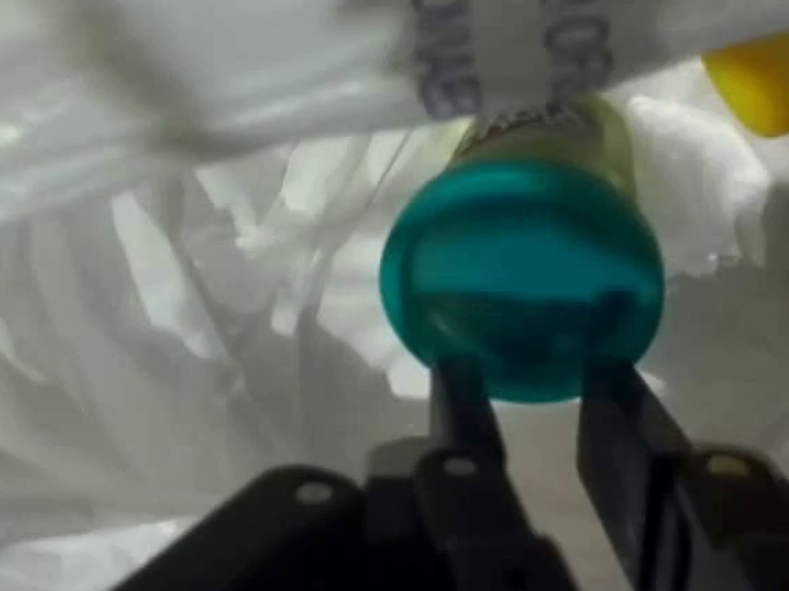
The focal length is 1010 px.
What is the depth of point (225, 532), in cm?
11.2
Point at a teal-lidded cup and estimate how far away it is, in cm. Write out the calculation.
Position in the image: (521, 278)
Opposite edges: (380, 295), (646, 226)
Span in pixels = √((646 − 380)² + (295 − 226)²) = 275 px
Actual span ≈ 4.8 cm
Depth = focal length × actual span / span in pixels = 1010 × 4.8 / 275 = 17.6 cm
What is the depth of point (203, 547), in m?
0.109
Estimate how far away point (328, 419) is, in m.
0.278
